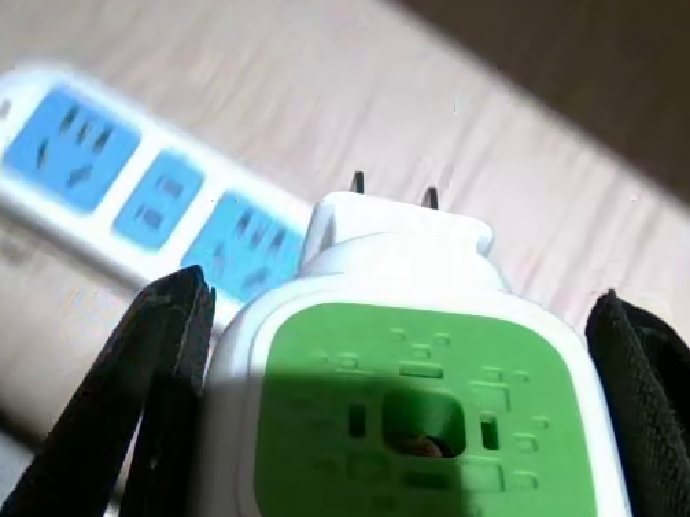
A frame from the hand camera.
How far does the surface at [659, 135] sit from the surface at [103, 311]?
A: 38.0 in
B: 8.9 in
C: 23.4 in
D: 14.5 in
B
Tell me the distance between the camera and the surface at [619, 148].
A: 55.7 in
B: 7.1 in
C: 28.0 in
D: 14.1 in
D
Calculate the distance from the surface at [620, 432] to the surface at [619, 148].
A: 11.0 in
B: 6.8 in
A
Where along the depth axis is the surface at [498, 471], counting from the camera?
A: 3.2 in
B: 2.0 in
A
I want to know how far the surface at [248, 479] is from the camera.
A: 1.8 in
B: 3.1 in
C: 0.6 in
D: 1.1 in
B
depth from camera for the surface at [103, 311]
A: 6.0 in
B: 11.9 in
B
